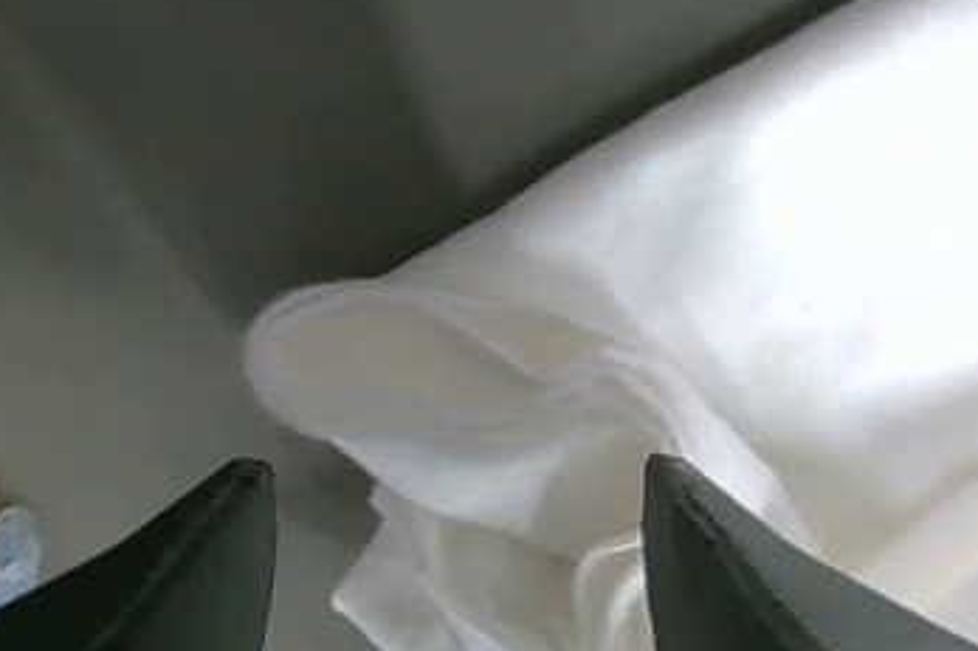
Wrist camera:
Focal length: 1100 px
the white cloth at (962, 277) z-depth (m):
0.167
the white cloth at (962, 277) left or right of hand:
right
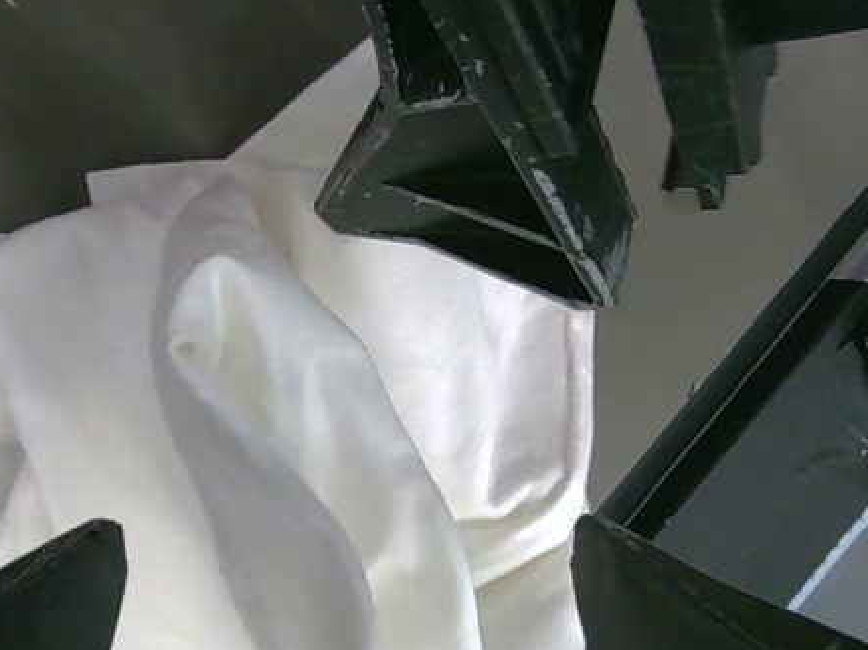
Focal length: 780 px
the white cloth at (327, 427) z-depth (m):
0.169
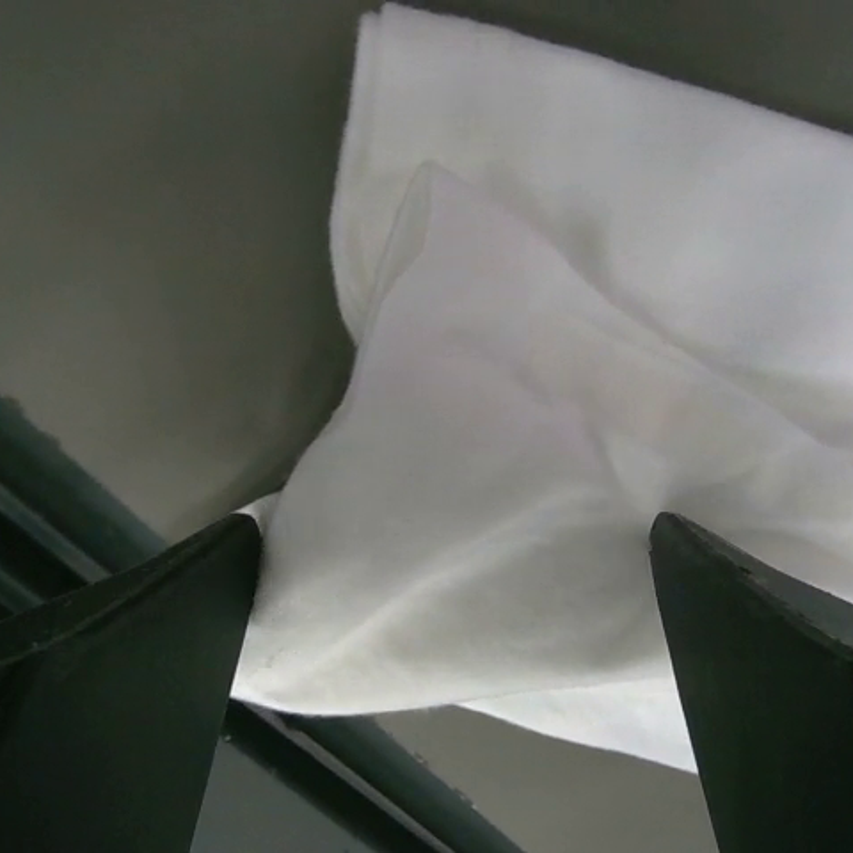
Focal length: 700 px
the white cloth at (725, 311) z-depth (m):
0.140
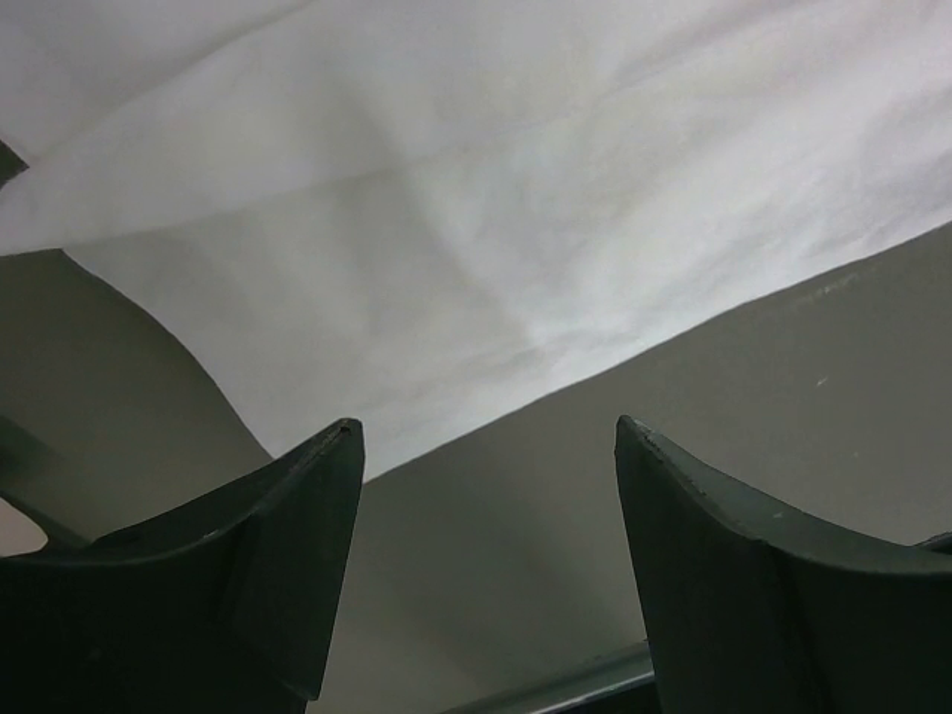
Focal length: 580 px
the white cloth at (408, 216) z-depth (m):
0.156
